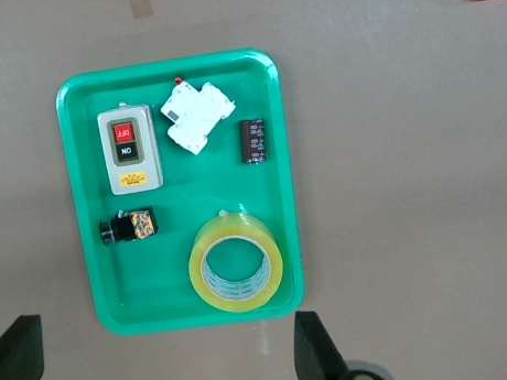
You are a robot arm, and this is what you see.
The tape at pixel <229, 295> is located 14.7 inches from the end effector's fingertips.
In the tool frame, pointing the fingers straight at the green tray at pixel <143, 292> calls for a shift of 2.4 inches left and 5.8 inches down.
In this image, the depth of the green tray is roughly 22.3 inches.
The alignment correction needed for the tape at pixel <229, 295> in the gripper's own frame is 1.9 inches right and 5.3 inches down.
